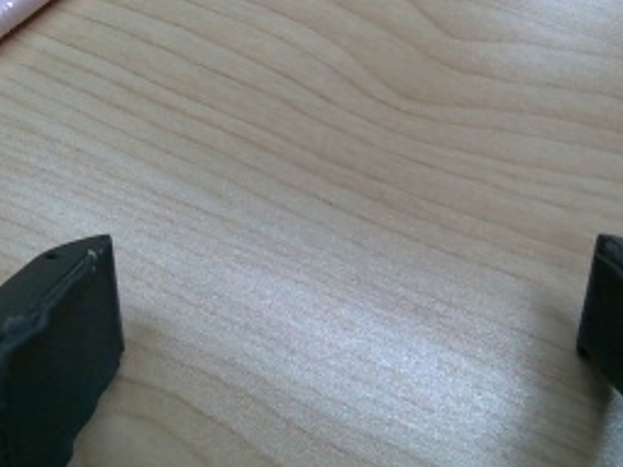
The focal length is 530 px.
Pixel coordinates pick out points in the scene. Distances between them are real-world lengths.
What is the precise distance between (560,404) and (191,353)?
6.9 centimetres

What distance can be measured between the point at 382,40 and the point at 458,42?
2.0cm

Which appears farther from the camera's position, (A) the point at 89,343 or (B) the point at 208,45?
(B) the point at 208,45

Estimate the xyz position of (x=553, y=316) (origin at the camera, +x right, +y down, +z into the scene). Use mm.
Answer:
(47, 16, 105)

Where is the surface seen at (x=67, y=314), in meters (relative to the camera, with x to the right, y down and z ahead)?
(-0.033, 0.011, 0.071)

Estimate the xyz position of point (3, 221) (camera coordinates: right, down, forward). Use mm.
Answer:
(-67, -3, 113)

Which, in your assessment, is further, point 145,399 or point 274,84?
point 274,84

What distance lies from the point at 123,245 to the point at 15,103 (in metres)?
0.051

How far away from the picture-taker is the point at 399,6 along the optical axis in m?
0.145

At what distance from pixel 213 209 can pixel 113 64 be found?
0.169ft

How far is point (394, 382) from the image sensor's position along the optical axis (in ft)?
0.323

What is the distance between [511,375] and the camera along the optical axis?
0.326 ft

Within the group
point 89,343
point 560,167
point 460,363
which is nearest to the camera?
point 89,343

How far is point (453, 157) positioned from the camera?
0.399 ft

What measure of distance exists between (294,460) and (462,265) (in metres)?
0.050

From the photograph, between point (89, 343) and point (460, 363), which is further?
point (460, 363)

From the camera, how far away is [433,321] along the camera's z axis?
10.4 cm

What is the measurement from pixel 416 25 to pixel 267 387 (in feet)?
0.331

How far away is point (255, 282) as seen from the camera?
0.107m

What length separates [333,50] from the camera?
137 mm

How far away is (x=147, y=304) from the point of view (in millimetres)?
105

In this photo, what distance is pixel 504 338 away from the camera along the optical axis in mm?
102

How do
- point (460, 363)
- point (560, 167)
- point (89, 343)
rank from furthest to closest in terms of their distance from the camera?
point (560, 167) > point (460, 363) > point (89, 343)
